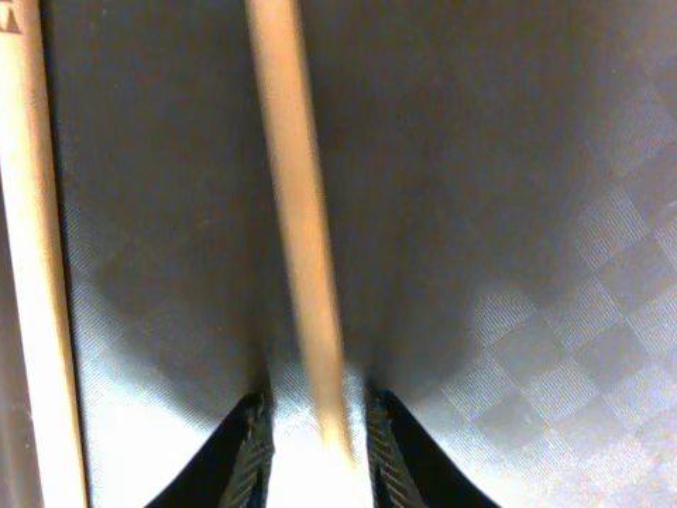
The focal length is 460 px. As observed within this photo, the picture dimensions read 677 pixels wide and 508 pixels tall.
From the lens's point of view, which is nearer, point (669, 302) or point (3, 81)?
point (3, 81)

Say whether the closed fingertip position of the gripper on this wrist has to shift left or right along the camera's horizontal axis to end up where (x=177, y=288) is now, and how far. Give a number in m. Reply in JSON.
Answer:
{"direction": "left", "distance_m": 0.024}

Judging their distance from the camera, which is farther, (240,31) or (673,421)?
(673,421)

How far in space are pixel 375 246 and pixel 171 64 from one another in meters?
0.05

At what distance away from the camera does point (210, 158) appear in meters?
0.08

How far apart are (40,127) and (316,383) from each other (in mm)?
70

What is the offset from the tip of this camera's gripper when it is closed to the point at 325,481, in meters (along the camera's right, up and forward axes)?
(0.004, -0.017, 0.007)

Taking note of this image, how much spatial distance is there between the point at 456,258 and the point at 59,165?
7.4cm

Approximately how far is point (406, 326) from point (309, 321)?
19 mm

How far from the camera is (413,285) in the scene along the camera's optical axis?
0.295ft

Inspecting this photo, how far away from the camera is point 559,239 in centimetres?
8.9

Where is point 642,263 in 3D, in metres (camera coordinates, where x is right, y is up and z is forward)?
(0.059, -0.002, 0.092)

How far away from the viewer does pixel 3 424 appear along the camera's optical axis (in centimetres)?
8.9

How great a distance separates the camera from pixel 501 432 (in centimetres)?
10.2

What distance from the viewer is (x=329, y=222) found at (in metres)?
0.09

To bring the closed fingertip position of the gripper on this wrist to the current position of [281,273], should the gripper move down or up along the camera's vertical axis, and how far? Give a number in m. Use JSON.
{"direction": "up", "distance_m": 0.030}

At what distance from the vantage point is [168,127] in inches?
3.06

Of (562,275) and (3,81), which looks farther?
(562,275)

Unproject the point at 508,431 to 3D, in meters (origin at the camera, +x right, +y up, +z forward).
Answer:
(0.037, -0.039, 0.102)

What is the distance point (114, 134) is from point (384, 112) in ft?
0.15

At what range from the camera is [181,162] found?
80 mm

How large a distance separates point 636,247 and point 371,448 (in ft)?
0.21

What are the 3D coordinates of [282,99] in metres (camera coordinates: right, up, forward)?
(-0.010, 0.026, 0.077)

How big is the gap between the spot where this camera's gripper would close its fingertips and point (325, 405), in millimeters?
5

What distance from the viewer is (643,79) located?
81mm
